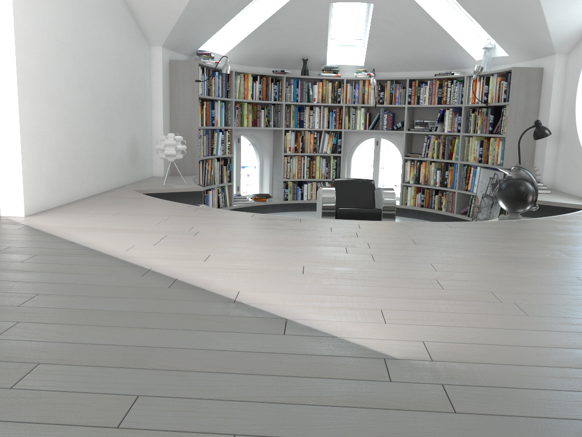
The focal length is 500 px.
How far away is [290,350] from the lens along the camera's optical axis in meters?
1.48

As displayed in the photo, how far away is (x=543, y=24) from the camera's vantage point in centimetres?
502

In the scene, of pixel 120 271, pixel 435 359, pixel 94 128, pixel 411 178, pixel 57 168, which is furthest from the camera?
pixel 411 178

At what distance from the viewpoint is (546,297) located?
200 cm

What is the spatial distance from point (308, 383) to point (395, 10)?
6213 mm

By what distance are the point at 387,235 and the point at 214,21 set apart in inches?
156

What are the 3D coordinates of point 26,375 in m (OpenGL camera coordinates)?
(-0.68, -0.44, -1.29)

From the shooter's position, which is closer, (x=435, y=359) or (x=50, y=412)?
(x=50, y=412)

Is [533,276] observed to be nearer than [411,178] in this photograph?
Yes

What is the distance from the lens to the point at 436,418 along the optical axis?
3.78 feet

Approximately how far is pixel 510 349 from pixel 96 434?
46.1 inches

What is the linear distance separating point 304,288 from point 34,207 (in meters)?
2.32

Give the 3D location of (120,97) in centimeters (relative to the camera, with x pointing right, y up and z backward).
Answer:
(-165, 103, -486)

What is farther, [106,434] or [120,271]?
[120,271]

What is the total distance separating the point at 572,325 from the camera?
172 cm

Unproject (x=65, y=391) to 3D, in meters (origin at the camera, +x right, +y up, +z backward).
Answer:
(-0.55, -0.46, -1.23)

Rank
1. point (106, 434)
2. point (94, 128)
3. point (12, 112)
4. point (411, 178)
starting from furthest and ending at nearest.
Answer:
point (411, 178) > point (94, 128) > point (12, 112) > point (106, 434)

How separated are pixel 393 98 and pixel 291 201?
218 cm

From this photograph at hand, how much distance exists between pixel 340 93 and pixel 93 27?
4.18 m

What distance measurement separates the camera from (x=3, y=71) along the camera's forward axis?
3194 mm

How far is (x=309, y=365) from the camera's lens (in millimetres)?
1392

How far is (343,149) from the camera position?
776cm

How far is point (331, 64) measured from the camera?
7765 millimetres
